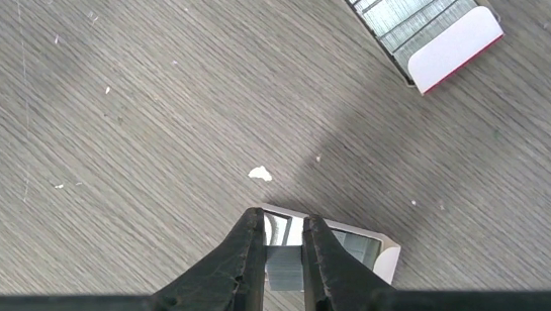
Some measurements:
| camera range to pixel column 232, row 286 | 8 centimetres |
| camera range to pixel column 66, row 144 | 22 centimetres |
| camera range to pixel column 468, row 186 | 18 centimetres |
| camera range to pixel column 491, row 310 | 3 centimetres |
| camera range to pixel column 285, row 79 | 19 centimetres |
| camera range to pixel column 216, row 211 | 20 centimetres |
